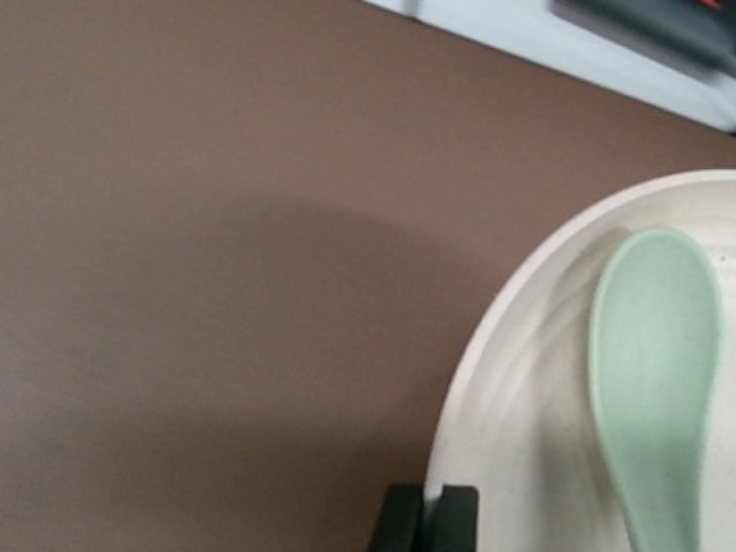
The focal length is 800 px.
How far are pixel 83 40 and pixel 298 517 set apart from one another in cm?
19.1

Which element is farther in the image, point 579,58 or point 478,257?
point 579,58

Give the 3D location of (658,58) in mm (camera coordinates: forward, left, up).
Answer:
(376, -142, 107)

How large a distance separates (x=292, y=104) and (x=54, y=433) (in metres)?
0.146

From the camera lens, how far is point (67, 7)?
31.0 centimetres

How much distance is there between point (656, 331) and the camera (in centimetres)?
17.4

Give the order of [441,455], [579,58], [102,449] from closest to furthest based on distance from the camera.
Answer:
[441,455], [102,449], [579,58]

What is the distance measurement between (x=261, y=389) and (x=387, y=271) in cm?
6.6

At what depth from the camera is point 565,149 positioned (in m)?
0.348

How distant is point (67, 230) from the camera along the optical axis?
0.294m

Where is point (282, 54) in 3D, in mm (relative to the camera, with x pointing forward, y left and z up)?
(326, 33, 88)

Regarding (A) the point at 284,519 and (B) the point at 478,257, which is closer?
(A) the point at 284,519

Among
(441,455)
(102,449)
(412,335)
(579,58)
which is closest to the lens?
(441,455)

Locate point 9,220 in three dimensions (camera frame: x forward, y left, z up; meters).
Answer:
(0.291, 0.121, 0.019)

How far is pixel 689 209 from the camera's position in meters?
0.179

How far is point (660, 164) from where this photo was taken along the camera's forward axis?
35.9 cm

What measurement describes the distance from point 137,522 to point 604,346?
0.181 metres

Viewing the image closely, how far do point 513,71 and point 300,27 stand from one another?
94mm

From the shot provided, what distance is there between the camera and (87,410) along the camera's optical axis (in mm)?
284

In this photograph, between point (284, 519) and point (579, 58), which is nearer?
point (284, 519)

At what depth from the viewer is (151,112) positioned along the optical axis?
1.017 feet

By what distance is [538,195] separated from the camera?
0.341 meters

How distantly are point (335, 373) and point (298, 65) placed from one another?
0.124m
